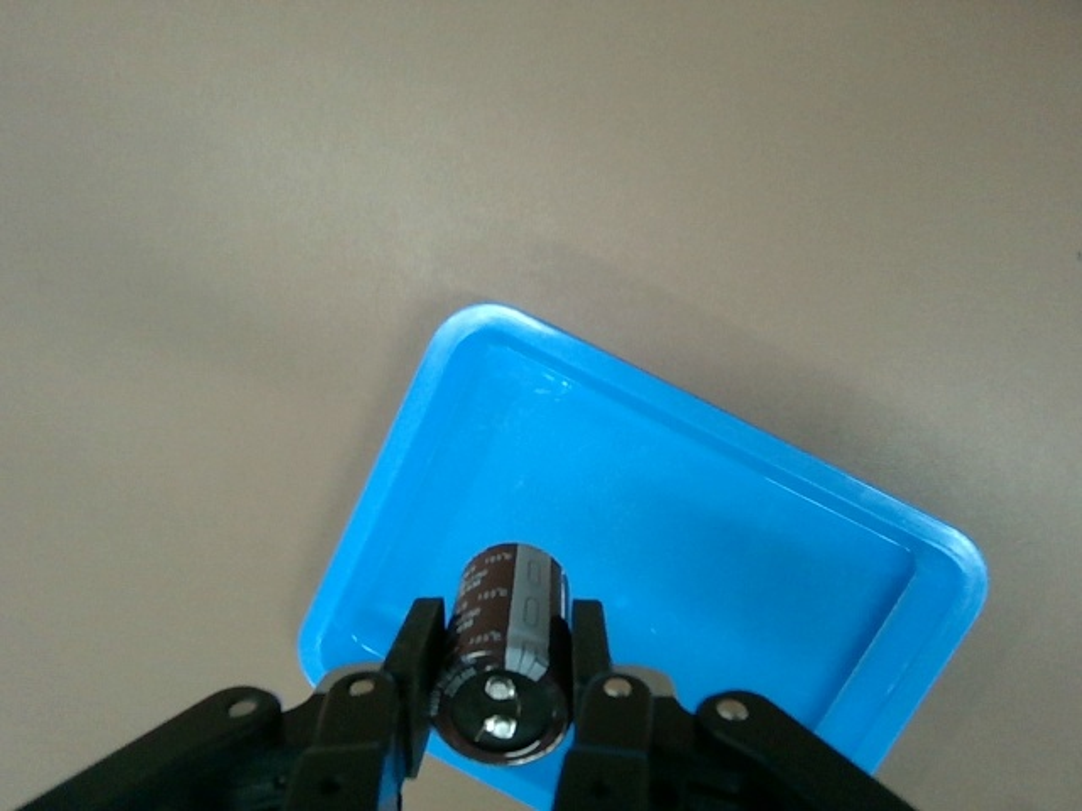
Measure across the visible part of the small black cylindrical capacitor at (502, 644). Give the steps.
Physical size ≈ 5.3 cm
Opposite edges: (502, 544), (502, 762)
Size in pixels = 762 - 544 = 218 px
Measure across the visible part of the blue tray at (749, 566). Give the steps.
Physical size ≈ 33.4 cm
Opposite edges: (370, 476), (907, 720)
Size in pixels = √((907 - 370)² + (720 - 476)²) = 590 px
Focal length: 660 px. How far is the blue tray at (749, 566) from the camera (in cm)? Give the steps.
Depth = focal length × physical size / size in pixels = 660 × 33.4 / 590 = 37.4 cm
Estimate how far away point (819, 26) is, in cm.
34.6
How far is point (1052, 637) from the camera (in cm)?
38.2
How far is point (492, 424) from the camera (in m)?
0.39
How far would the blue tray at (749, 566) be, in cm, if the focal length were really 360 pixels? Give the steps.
Depth = focal length × physical size / size in pixels = 360 × 33.4 / 590 = 20.4 cm
